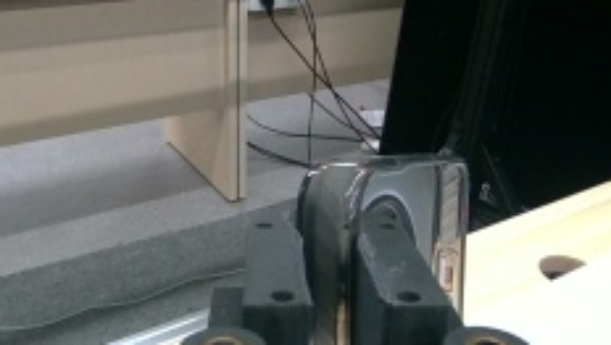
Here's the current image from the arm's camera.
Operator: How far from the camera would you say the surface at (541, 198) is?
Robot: 1465 millimetres
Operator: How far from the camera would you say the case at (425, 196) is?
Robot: 113 millimetres
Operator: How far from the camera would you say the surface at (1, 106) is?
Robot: 1342 millimetres
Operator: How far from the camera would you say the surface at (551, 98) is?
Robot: 1379 millimetres
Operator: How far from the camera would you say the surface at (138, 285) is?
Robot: 1439 millimetres
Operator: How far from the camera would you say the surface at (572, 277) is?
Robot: 451 millimetres
